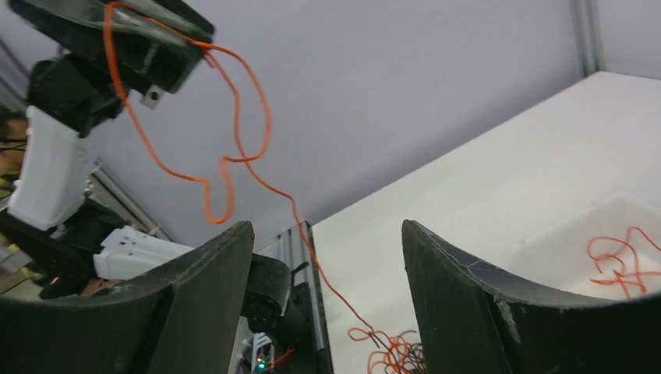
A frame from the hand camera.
Operator: Say which is nearer to the lens: the point at (x=143, y=231) or the point at (x=342, y=330).
Robot: The point at (x=342, y=330).
Operator: what is distance of the point at (x=543, y=308) to the camera
Robot: 5.1 cm.
Operator: How far from the point at (x=143, y=231) is the point at (x=394, y=23)?
Robot: 68.1 cm.
Operator: Range to the point at (x=212, y=309)?
Robot: 9.8 cm.
Operator: Could you estimate how far the point at (x=200, y=164) is from the camera?
Robot: 72.2 cm.
